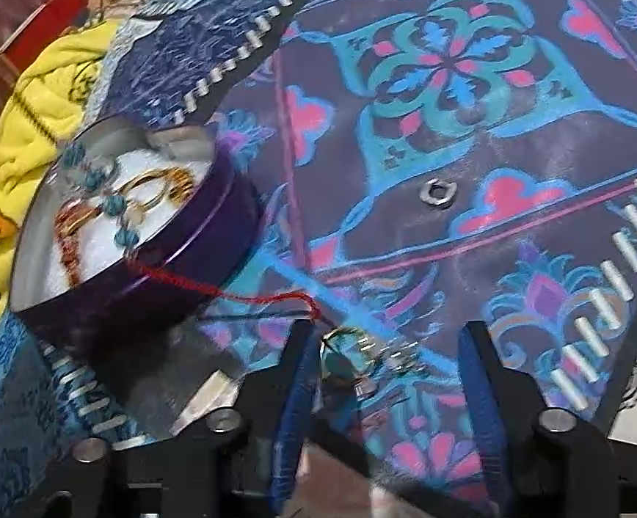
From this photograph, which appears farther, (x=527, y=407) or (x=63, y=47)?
(x=63, y=47)

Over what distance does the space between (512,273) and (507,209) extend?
2.1 cm

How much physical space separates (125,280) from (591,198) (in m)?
0.150

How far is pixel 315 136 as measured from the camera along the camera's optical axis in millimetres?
176

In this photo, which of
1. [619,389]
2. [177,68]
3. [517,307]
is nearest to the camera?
[619,389]

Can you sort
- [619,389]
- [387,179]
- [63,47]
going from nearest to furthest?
1. [619,389]
2. [387,179]
3. [63,47]

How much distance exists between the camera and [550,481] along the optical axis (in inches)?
2.38

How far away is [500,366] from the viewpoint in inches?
3.50

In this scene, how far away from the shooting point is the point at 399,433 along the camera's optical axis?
0.121 m

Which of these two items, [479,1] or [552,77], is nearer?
[552,77]

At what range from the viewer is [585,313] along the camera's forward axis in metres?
0.121

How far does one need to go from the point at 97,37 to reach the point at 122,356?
1.511 ft

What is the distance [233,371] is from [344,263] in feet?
0.168

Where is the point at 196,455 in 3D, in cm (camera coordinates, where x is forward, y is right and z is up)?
(6.7, -2.1, -3.2)

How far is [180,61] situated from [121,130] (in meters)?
0.073

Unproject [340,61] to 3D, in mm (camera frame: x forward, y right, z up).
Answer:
(186, 8, 87)

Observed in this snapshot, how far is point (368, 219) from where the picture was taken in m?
0.155

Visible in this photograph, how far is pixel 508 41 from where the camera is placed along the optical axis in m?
0.151

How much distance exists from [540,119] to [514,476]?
0.121m

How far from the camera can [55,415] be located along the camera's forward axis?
0.484ft

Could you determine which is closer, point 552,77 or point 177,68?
point 552,77

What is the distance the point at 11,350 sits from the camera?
212mm

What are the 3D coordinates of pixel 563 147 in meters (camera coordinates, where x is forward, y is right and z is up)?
(0.132, 0.081, 0.036)
